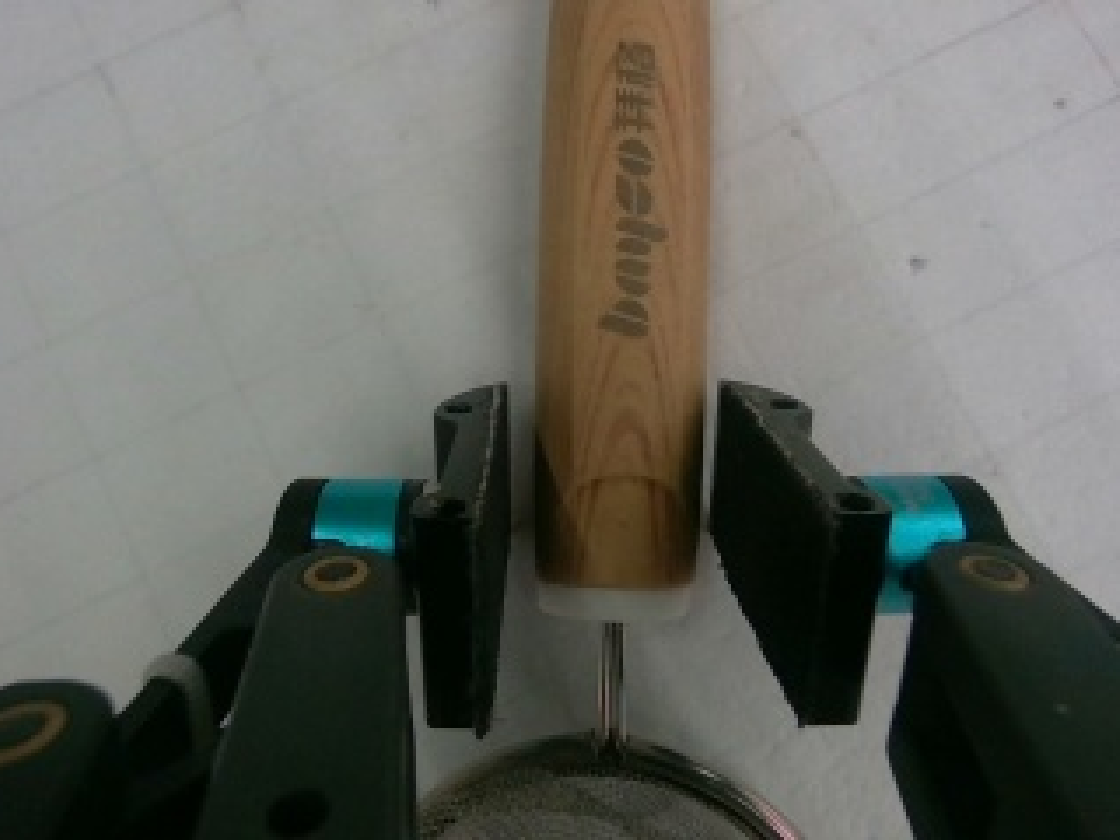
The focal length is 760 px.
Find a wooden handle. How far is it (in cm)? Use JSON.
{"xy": [624, 166], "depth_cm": 9.8}
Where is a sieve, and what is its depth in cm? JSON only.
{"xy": [593, 785], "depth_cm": 10.5}
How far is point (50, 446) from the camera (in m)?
0.115
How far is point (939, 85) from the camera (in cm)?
11.9
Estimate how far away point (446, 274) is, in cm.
11.7
